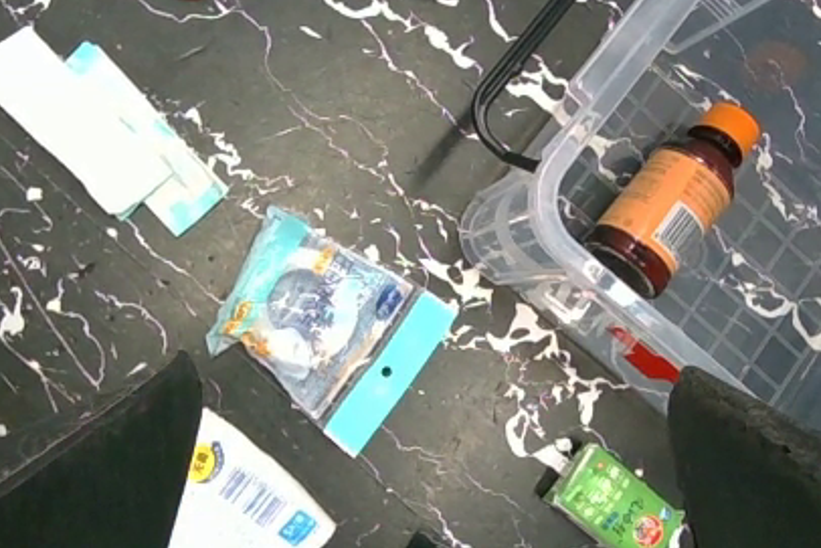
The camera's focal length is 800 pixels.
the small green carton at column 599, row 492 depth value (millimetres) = 373
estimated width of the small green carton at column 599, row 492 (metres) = 0.035
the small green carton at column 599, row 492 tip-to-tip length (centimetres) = 6.1
